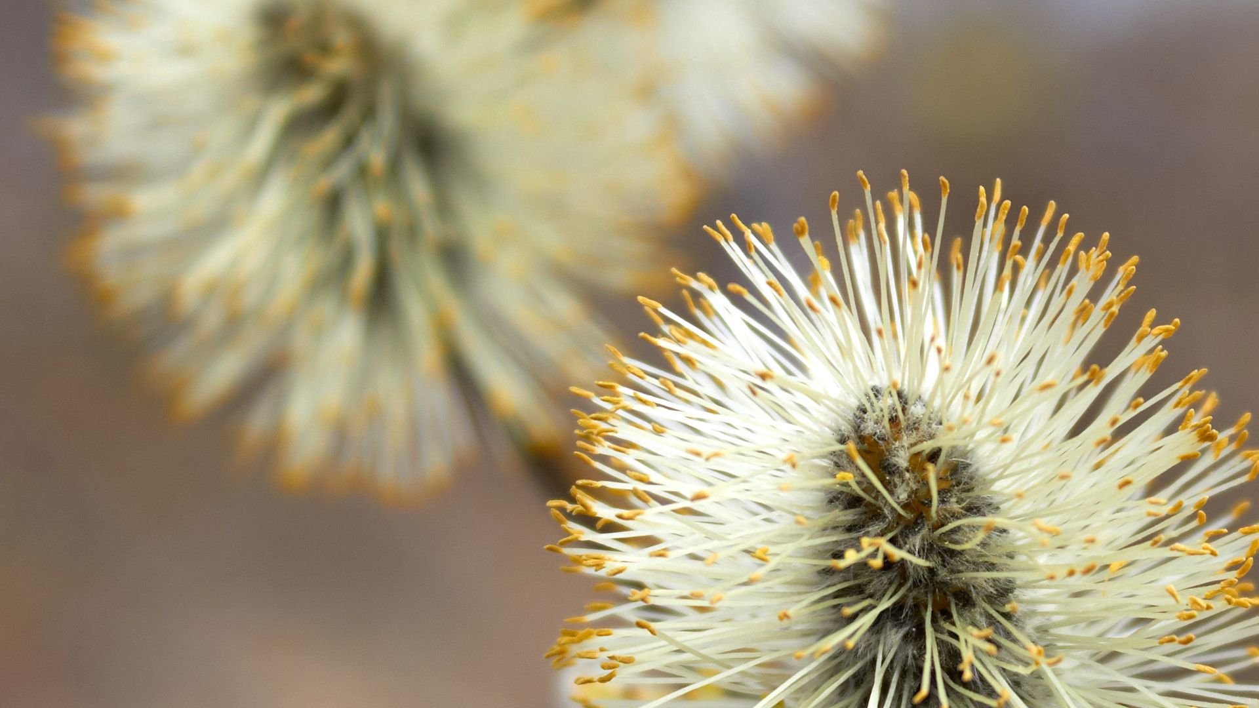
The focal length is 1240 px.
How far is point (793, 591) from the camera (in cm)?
4.6
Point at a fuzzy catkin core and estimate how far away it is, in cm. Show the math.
Pixel: (923, 535)
Opposite edges: (880, 387), (951, 679)
Apparent size = sqrt((951 - 880)^2 + (679 - 387)^2) = 301 px
Physical size ≈ 1.1 cm
Depth = focal length * physical size / apparent size = 1240 * 1.1 / 301 = 4.5 cm
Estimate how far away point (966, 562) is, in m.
0.04
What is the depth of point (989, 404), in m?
0.04
